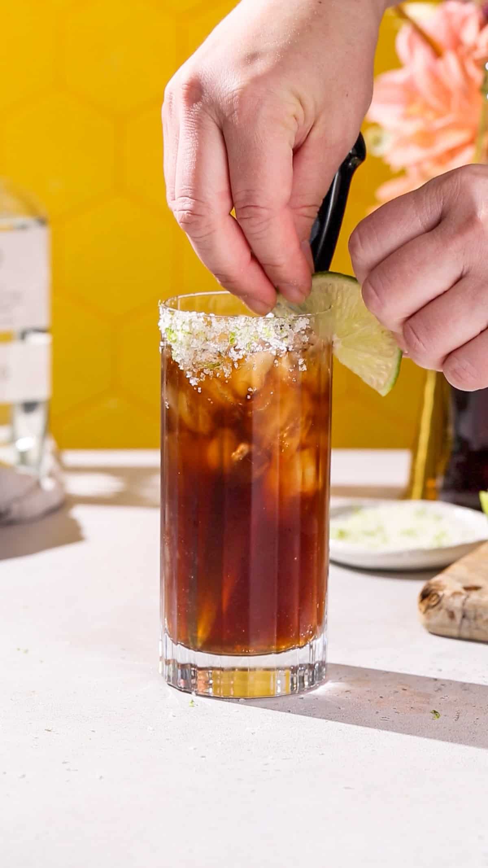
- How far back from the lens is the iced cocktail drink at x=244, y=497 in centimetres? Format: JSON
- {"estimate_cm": 56.8}
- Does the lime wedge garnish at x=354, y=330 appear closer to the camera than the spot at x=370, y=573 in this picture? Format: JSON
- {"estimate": true}
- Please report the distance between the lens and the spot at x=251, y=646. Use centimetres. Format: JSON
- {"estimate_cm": 57.1}
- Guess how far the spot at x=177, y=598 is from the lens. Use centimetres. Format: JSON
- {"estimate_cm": 58.3}
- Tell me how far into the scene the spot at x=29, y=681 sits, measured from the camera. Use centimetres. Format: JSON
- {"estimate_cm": 58.4}
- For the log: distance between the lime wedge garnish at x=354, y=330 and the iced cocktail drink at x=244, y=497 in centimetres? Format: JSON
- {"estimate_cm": 8.0}
